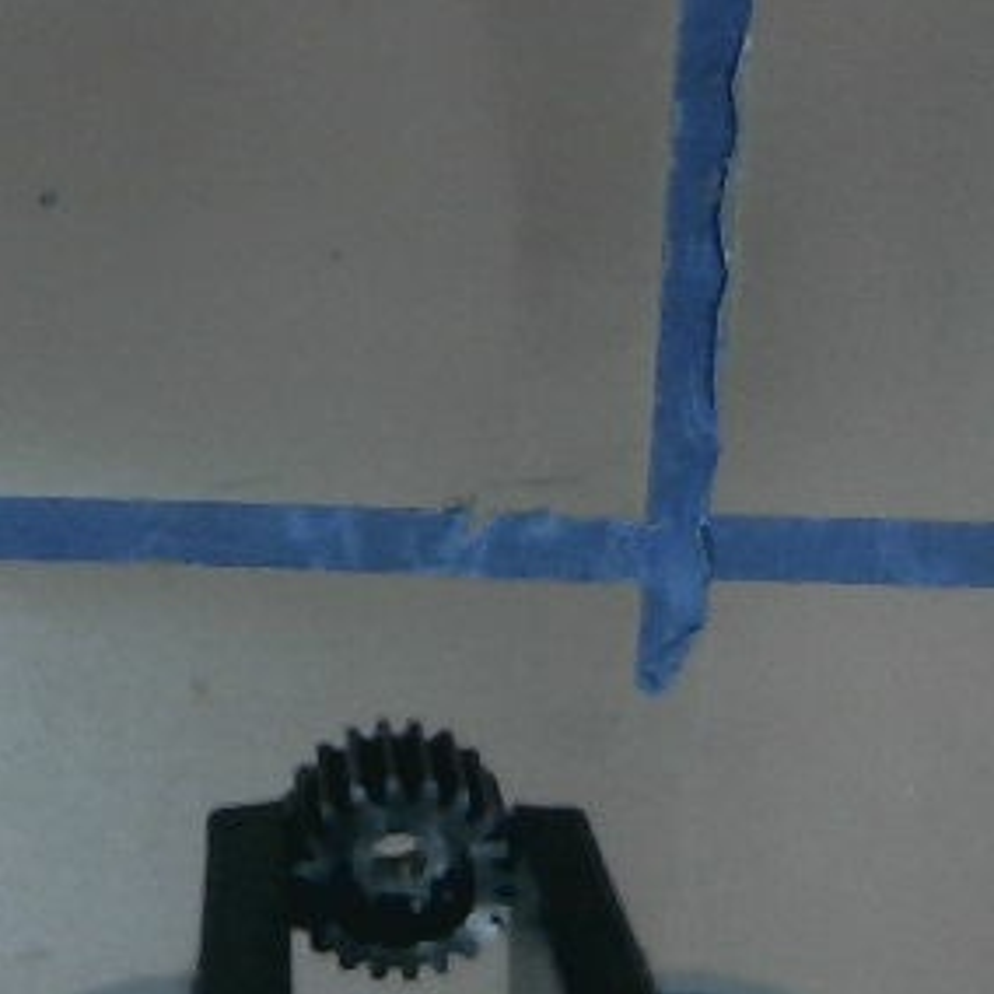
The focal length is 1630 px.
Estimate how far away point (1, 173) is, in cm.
23.6
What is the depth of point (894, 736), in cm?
24.4
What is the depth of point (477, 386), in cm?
23.7
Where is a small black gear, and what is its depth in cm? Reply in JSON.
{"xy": [397, 813], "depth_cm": 15.0}
